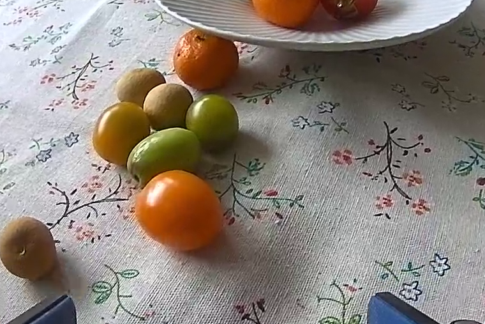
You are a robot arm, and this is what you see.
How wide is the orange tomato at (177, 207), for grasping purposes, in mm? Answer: It measures about 35 millimeters.
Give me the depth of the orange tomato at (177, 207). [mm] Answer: I'd estimate 186 millimeters.
